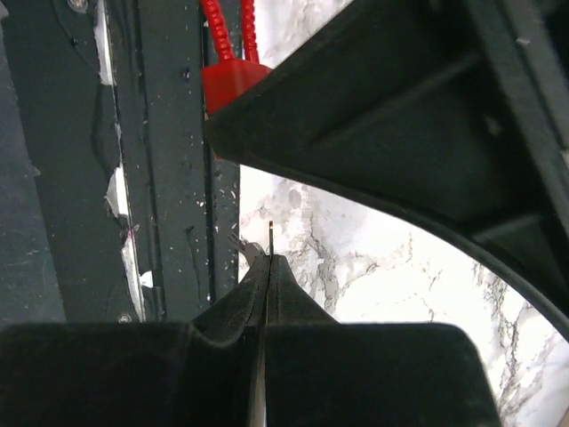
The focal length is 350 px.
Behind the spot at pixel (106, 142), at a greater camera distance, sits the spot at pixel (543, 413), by 7.6 in.
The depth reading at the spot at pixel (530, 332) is 15.3 in.
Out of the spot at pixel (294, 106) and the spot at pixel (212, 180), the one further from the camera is the spot at pixel (212, 180).
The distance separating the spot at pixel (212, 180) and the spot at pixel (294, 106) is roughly 7.4 in.
